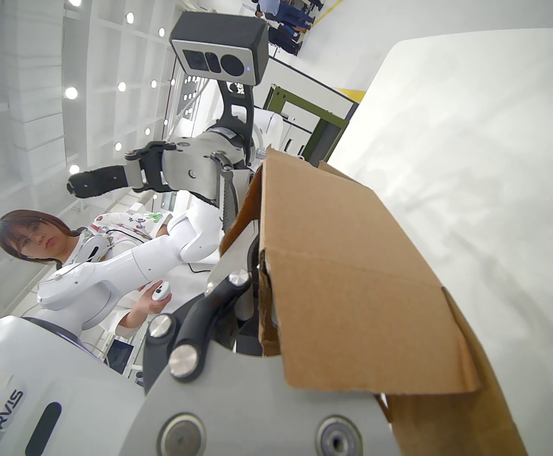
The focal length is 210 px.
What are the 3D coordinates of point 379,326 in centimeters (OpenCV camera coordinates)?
(3.4, 3.5, 6.2)

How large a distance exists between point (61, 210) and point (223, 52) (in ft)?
20.657

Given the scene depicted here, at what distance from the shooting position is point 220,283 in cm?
8.2

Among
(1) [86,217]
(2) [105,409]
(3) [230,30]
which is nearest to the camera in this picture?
(3) [230,30]

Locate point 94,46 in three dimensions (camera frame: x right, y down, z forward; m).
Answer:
(-3.474, -3.343, 3.600)

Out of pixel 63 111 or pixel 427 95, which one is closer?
pixel 427 95

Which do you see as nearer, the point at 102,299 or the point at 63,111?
the point at 102,299

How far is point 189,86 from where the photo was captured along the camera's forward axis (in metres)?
6.308

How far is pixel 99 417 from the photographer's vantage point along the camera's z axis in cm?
27.1

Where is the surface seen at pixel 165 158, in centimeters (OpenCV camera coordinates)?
(-9.3, -5.2, 17.7)

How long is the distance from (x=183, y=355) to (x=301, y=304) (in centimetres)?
3.7

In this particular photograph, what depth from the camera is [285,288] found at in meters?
0.062

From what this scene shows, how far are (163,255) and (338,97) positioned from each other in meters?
1.314

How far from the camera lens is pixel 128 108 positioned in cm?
514.2

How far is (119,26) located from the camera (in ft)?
12.669

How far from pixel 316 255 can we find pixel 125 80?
6.747 meters

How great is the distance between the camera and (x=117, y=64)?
168.40 inches

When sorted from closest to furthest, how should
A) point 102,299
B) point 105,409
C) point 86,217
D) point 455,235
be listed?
point 455,235
point 105,409
point 102,299
point 86,217

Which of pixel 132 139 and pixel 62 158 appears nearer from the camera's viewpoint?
pixel 62 158

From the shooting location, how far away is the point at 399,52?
37.0 centimetres

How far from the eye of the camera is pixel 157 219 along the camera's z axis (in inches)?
33.28

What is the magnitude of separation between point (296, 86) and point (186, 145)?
4.417 feet

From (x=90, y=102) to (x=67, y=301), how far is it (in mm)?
5637
